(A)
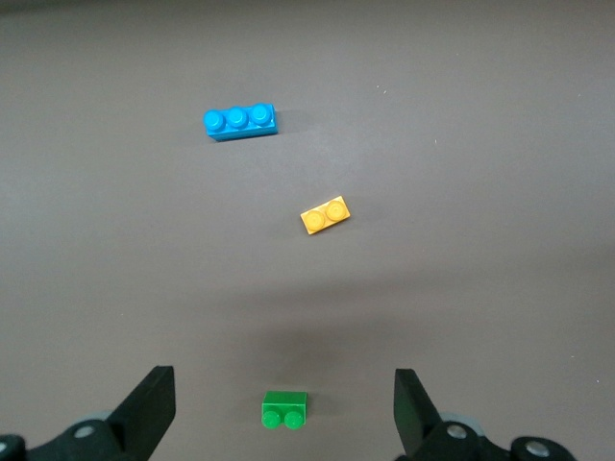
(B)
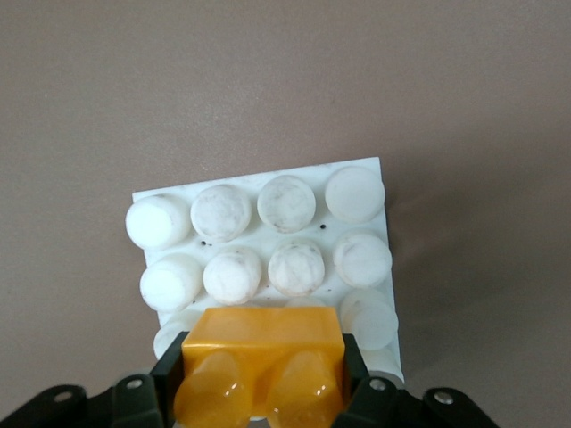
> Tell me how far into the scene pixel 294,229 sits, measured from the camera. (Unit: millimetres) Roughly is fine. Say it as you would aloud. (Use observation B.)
One hundred sixty-seven millimetres.
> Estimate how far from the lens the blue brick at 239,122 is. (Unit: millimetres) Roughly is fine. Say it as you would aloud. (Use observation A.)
Four hundred ninety-four millimetres.
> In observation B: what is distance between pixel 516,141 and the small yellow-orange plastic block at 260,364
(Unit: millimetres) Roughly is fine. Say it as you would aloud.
One hundred sixty-four millimetres.
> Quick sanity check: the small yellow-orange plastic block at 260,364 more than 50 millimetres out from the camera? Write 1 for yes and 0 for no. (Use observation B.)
1
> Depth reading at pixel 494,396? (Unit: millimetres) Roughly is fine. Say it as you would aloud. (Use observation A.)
Five hundred fifty-six millimetres.
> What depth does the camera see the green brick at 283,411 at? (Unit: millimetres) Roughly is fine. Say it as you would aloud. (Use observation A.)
Five hundred twenty-one millimetres.
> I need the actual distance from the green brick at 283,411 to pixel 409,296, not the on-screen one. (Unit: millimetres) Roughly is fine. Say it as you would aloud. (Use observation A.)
Two hundred forty-four millimetres.
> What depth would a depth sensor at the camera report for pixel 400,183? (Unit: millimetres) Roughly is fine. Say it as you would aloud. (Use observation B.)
One hundred eighty millimetres.
